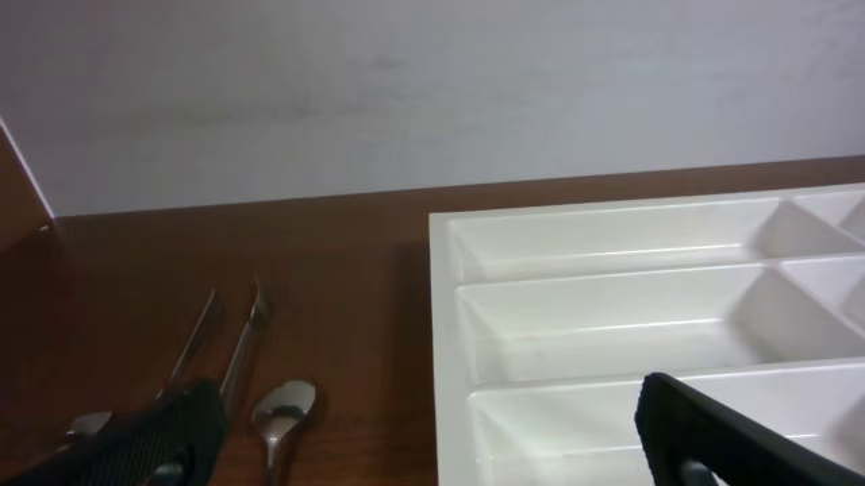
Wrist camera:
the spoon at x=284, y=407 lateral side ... Left.
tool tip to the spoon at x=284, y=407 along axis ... 15.3 centimeters.
